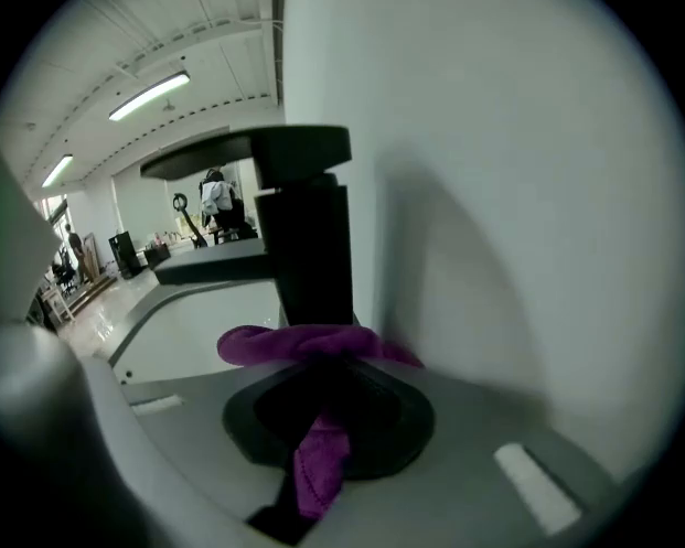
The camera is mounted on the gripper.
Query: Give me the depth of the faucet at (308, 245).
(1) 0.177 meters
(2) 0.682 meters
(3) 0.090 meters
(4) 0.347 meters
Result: (3)
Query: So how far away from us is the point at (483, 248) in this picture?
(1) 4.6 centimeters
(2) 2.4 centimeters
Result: (1)
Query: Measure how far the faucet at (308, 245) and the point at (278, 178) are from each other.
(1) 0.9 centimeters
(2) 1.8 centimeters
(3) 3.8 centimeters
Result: (3)
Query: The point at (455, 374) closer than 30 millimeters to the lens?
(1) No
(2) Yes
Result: (1)
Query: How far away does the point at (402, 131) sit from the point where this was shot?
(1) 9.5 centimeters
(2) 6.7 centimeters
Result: (2)
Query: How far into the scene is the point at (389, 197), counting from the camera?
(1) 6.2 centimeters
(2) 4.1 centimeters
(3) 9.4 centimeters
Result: (3)
